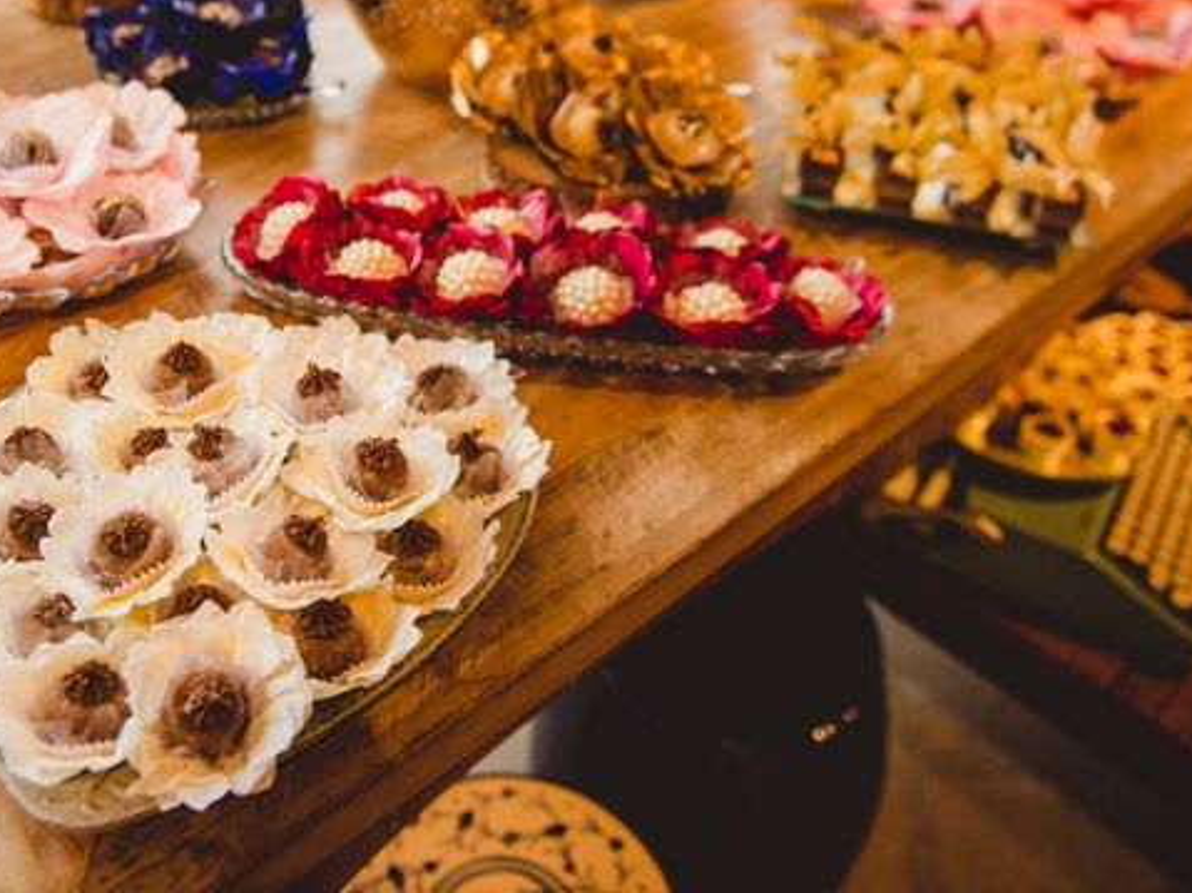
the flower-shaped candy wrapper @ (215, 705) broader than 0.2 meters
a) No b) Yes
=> a
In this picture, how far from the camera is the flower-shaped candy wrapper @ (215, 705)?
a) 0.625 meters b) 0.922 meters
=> a
